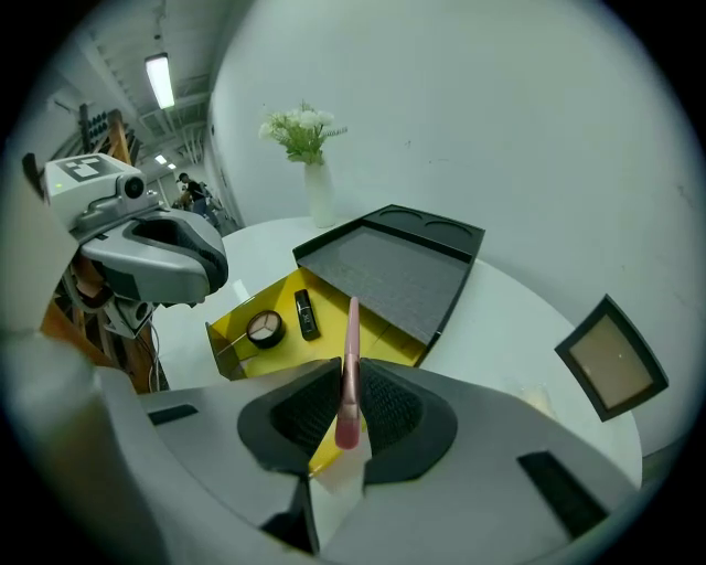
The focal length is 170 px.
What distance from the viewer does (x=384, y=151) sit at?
35.1 centimetres

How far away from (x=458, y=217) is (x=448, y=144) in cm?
15.7

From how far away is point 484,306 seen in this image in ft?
0.71

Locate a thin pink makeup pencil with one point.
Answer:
(350, 353)

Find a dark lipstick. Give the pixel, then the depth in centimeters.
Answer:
[306, 312], 20.0 centimeters

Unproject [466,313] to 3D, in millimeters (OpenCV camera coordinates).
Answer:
(167, 50, 212)

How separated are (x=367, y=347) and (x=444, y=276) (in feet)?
0.40

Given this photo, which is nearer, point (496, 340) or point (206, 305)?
point (496, 340)

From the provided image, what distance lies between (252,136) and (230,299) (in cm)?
123.4

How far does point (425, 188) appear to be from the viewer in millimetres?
335

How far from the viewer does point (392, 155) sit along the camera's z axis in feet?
1.12

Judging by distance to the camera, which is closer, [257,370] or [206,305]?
[257,370]

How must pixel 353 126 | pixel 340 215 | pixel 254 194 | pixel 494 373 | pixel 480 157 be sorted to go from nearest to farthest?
pixel 494 373 < pixel 480 157 < pixel 353 126 < pixel 340 215 < pixel 254 194

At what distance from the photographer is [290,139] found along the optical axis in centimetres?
29.0

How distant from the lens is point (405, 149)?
1.034 ft

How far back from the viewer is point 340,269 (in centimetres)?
20.5

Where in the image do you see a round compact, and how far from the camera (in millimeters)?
(265,327), 194 millimeters

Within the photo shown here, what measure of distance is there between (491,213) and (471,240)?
0.12m

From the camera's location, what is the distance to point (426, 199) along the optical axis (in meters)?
0.35

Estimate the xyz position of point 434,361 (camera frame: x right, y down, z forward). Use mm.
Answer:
(95, 94, 167)
